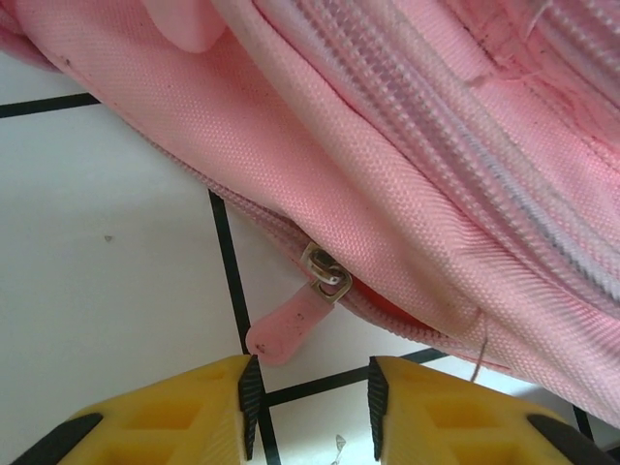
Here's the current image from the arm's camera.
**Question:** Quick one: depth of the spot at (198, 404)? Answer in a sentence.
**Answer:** The scene depth at the spot at (198, 404) is 7 cm.

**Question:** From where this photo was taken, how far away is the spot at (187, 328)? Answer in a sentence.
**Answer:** The range from the camera to the spot at (187, 328) is 11 cm.

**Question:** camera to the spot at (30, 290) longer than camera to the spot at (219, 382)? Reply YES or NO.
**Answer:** YES

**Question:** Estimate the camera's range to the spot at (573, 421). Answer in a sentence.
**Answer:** By my estimate, the spot at (573, 421) is 12 cm from the camera.

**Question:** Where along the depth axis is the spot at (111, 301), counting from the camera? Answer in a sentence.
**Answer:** From the viewpoint of this photo, the spot at (111, 301) is 11 cm away.

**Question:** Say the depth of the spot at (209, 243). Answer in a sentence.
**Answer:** By my estimate, the spot at (209, 243) is 11 cm from the camera.

